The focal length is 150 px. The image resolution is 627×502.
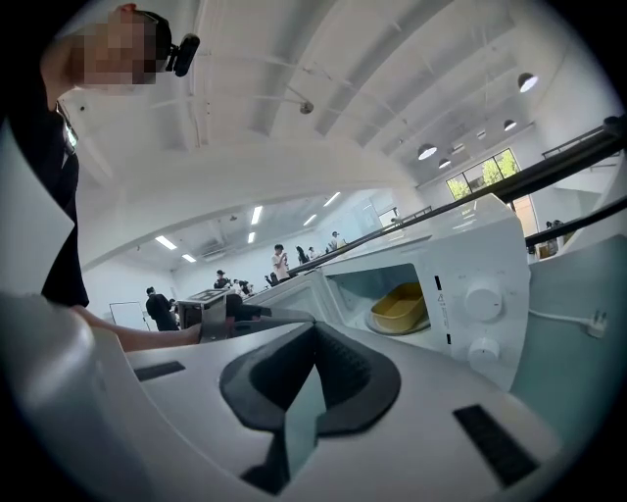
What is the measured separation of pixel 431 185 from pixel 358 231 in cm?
355.6

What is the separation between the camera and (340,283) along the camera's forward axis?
18.62 inches

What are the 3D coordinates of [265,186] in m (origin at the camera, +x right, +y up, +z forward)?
(-0.810, 1.007, 2.205)

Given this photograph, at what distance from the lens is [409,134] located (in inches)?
134.33

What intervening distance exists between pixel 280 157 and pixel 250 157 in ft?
1.854

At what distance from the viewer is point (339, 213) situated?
17.931ft

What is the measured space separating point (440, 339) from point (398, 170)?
6002 millimetres

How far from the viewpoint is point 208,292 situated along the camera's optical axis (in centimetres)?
19.9

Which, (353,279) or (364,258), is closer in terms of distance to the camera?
(364,258)

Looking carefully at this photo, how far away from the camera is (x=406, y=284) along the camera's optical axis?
40.6 centimetres

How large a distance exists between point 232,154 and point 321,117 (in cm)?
210.8

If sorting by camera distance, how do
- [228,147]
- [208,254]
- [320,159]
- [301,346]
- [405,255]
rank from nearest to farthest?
[301,346], [405,255], [228,147], [320,159], [208,254]

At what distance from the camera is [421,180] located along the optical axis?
486.8cm

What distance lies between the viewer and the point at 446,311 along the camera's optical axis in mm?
144

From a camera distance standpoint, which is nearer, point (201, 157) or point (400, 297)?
point (400, 297)

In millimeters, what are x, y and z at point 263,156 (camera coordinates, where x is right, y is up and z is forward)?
(-950, 1657, 2298)

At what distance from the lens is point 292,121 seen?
2375 mm

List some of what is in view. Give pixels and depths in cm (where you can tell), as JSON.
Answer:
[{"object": "control knobs", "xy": [481, 301]}, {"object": "container", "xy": [400, 306], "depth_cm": 38.0}]
